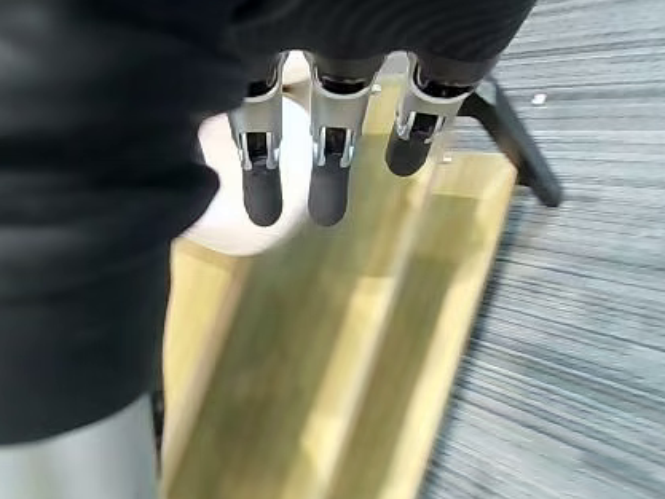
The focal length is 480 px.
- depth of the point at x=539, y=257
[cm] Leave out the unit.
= 59
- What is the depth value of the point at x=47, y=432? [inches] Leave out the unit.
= 2
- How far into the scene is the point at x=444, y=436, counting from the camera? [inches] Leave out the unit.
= 24
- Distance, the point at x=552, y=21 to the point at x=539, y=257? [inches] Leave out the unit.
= 13
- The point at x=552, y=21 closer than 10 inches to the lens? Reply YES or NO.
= NO
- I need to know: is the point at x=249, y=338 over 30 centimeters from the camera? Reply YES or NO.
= YES
